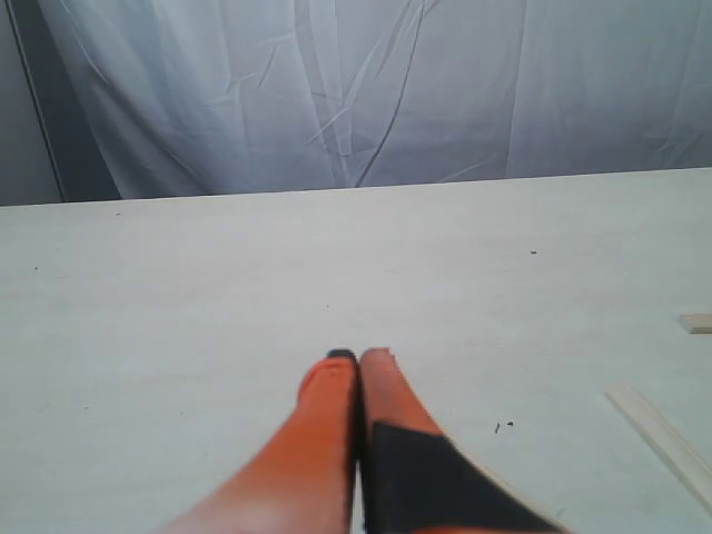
- Could you figure out which of the surface at x=280, y=246 and the surface at x=298, y=177 is farther away?
- the surface at x=298, y=177
- Quick check: how far is the surface at x=106, y=151 from the surface at x=498, y=168?
- about 25.2 inches
- Camera-to-surface at x=584, y=503 range?
- about 12.2 inches
- How far away from the viewer does the surface at x=106, y=151 sit?
- about 35.9 inches
- I'd like the distance from the camera to the surface at x=419, y=466.
- about 2.9 inches
- Looking at this photo, would you say the surface at x=498, y=168 is nearer to the camera than the surface at x=312, y=434? Return a boolean.
- false
